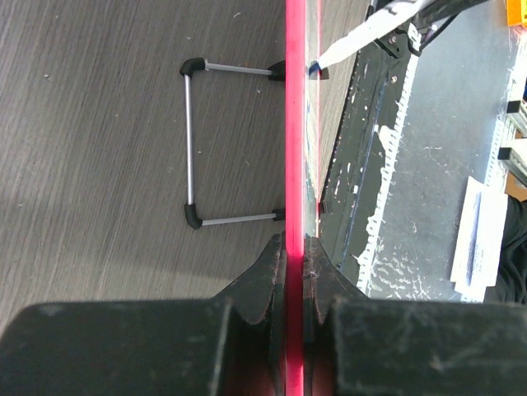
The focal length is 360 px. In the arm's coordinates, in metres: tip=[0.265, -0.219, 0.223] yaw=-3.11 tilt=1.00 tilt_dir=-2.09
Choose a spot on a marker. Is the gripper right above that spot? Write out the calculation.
Marker: pixel (346, 43)
Where the gripper would land: (142, 206)
Offset right in the image ~ 0.031 m
Offset up in the image ~ 0.088 m
Image right, in the arm's axes = (cos(yaw), sin(yaw)) = (cos(-3.11), sin(-3.11)) = (-1.000, -0.032)
Image up, in the arm's axes = (-sin(yaw), cos(yaw)) = (0.032, -1.000)
Move = offset right * image right + offset up * image up = 0.031 * (-1.000, -0.032) + 0.088 * (0.032, -1.000) = (-0.028, -0.089) m
Target = tip + move = (0.265, -0.219) + (-0.028, -0.089) = (0.237, -0.308) m
Distance to move = sqrt((-0.028)**2 + (-0.089)**2) = 0.093 m
Lined up (within 0.02 m)? 0.093 >= 0.02, so no
